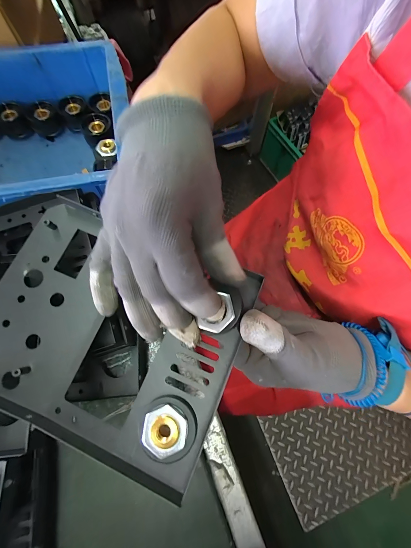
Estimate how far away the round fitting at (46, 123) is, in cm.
32.8
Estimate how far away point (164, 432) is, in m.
0.153
